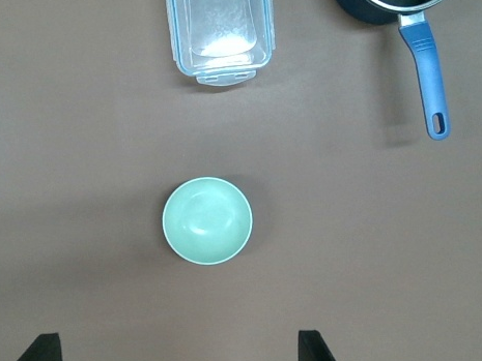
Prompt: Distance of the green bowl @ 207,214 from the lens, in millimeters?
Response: 639

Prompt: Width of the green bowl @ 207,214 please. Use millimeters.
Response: 138

